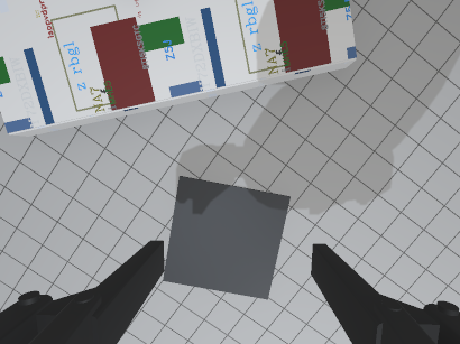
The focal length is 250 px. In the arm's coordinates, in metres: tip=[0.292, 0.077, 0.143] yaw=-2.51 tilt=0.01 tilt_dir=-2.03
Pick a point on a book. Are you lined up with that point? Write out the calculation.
Book: at (148, 39)
Where the gripper would land: (237, 221)
Offset right in the picture ~ -0.059 m
Offset up in the picture ~ 0.123 m
Picture right, in the arm's axes = (cos(yaw), sin(yaw)) = (cos(-2.51), sin(-2.51)) = (-0.807, -0.590)
Picture up, in the arm's axes = (-sin(yaw), cos(yaw)) = (0.590, -0.807)
Move = offset right * picture right + offset up * picture up = -0.059 * (-0.807, -0.590) + 0.123 * (0.590, -0.807) = (0.120, -0.064) m
New position = tip + move = (0.292, 0.077) + (0.120, -0.064) = (0.412, 0.013) m
Distance to move = sqrt(0.120**2 + (-0.064)**2) = 0.136 m
Lined up (within 0.02 m)? 0.136 >= 0.02, so no
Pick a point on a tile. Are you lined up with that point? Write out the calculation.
Tile: at (224, 238)
Where the gripper would land: (237, 221)
Offset right in the picture ~ -0.009 m
Offset up in the picture ~ -0.013 m
Picture right, in the arm's axes = (cos(yaw), sin(yaw)) = (cos(-2.51), sin(-2.51)) = (-0.807, -0.590)
Picture up, in the arm's axes = (-sin(yaw), cos(yaw)) = (0.590, -0.807)
Move = offset right * picture right + offset up * picture up = -0.009 * (-0.807, -0.590) + (-0.013) * (0.590, -0.807) = (0.000, 0.016) m
New position = tip + move = (0.292, 0.077) + (0.000, 0.016) = (0.292, 0.093) m
Distance to move = sqrt(0.000**2 + 0.016**2) = 0.016 m
Lined up (within 0.02 m)? 0.016 < 0.02, so yes
